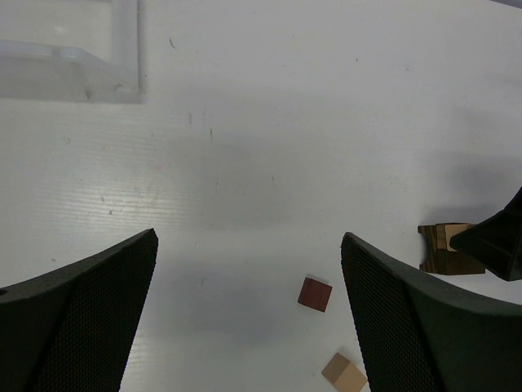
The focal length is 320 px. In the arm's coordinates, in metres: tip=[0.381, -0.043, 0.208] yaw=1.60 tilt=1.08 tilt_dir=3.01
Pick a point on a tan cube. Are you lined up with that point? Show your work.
Tan cube: at (343, 375)
Spot straight below the gripper: (202, 245)
Gap right in the picture ≈ 0.149 m
Gap up in the picture ≈ -0.133 m
Picture right, in the arm's axes = (cos(yaw), sin(yaw)) = (cos(1.60), sin(1.60)) = (-0.029, 1.000)
Picture up, in the arm's axes = (-sin(yaw), cos(yaw)) = (-1.000, -0.029)
Move = gap right × picture right + gap up × picture up = 0.149 × (-0.029, 1.000) + (-0.133) × (-1.000, -0.029) = (0.129, 0.153) m
Goal = tip + move = (0.381, -0.043) + (0.129, 0.153) = (0.510, 0.110) m
Length of the move = √(0.129² + 0.153²) = 0.200 m
Lined up (within 0.02 m)? 0.200 ≥ 0.02, so no
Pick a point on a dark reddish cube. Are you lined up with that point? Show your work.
Dark reddish cube: at (314, 296)
Spot straight below the gripper: (202, 245)
Gap right in the picture ≈ 0.122 m
Gap up in the picture ≈ -0.054 m
Picture right, in the arm's axes = (cos(yaw), sin(yaw)) = (cos(1.60), sin(1.60)) = (-0.029, 1.000)
Picture up, in the arm's axes = (-sin(yaw), cos(yaw)) = (-1.000, -0.029)
Move = gap right × picture right + gap up × picture up = 0.122 × (-0.029, 1.000) + (-0.054) × (-1.000, -0.029) = (0.050, 0.124) m
Goal = tip + move = (0.381, -0.043) + (0.050, 0.124) = (0.431, 0.081) m
Length of the move = √(0.050² + 0.124²) = 0.134 m
Lined up (within 0.02 m)? 0.134 ≥ 0.02, so no
